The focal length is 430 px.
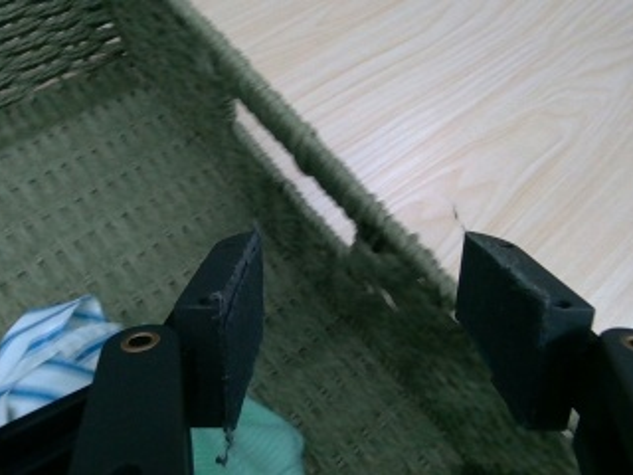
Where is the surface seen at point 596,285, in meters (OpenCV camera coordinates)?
(0.169, 0.029, 0.254)

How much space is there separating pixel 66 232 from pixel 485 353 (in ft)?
0.77

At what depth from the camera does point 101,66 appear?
0.963 feet

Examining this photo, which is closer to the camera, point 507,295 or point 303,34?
point 507,295

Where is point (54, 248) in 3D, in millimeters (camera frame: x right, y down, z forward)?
(-144, 6, 237)

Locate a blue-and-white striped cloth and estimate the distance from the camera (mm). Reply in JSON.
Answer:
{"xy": [44, 347], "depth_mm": 183}

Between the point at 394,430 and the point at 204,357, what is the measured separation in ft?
0.54

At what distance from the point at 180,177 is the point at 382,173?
12.6 cm

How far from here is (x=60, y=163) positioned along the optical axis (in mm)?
260

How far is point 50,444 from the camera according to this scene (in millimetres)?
63

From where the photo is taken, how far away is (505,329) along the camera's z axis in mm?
80

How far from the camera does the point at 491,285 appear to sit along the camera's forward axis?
0.09 meters

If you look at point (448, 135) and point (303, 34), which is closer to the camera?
point (448, 135)

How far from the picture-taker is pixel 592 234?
10.62 inches

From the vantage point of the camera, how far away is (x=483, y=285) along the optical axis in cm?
8.9

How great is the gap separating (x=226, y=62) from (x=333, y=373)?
0.15 metres

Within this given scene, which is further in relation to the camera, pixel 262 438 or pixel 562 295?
pixel 262 438

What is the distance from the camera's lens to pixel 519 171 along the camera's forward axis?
287 mm
